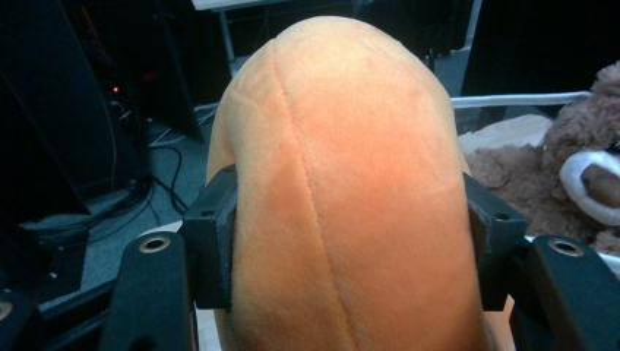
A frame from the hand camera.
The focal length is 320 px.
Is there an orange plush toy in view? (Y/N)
Y
